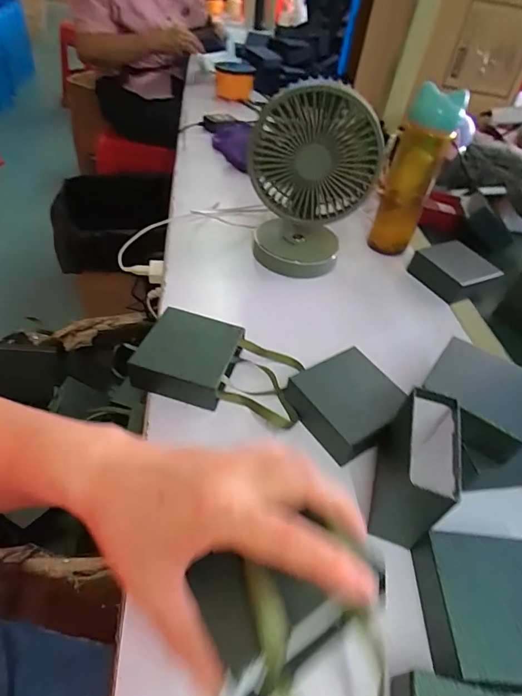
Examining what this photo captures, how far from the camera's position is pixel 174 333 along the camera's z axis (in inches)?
16.56

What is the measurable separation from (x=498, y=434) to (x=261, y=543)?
250 millimetres

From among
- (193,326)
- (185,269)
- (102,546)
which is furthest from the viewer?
(185,269)

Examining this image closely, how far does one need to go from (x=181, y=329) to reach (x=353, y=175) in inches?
12.44

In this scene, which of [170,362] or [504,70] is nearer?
[170,362]

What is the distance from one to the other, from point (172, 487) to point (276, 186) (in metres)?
0.489

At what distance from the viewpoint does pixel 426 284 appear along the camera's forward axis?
0.634 meters

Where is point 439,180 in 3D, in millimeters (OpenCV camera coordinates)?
(368, -345, 852)

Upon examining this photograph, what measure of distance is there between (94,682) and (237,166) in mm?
786

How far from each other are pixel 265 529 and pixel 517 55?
4.158 feet

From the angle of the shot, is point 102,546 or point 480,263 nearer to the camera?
point 102,546

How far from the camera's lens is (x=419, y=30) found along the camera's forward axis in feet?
2.397

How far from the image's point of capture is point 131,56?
3.821 ft

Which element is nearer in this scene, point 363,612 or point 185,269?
point 363,612

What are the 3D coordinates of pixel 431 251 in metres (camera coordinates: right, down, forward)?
(0.257, -0.145, 0.624)

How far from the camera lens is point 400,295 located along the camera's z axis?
62.1 centimetres

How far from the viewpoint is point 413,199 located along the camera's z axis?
2.085ft

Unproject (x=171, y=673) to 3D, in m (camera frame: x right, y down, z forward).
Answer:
(-0.055, 0.199, 0.253)

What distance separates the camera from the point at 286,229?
60.1cm

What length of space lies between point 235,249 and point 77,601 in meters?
0.545

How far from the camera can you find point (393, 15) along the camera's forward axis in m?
0.902

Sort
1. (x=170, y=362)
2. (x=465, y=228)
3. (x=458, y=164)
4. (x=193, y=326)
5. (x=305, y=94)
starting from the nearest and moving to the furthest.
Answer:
1. (x=170, y=362)
2. (x=193, y=326)
3. (x=305, y=94)
4. (x=465, y=228)
5. (x=458, y=164)

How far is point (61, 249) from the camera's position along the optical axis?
1.175 meters
